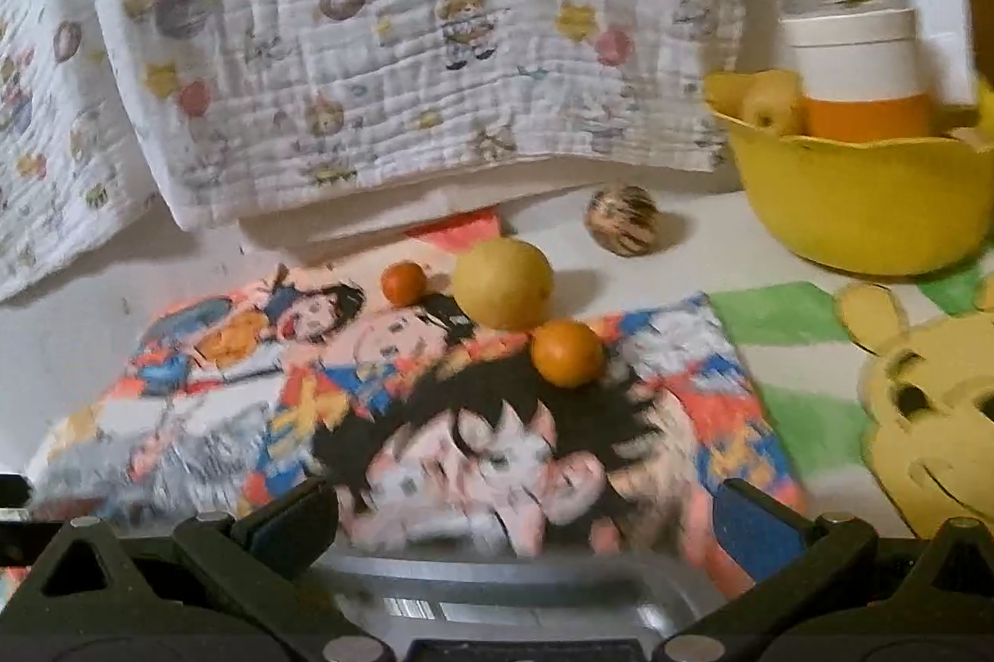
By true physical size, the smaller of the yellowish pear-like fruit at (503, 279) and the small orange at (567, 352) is the small orange.
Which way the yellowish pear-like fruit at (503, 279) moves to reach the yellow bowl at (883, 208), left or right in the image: right.
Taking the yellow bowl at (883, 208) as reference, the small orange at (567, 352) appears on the left side in the photo.
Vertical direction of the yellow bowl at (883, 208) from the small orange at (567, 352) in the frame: up
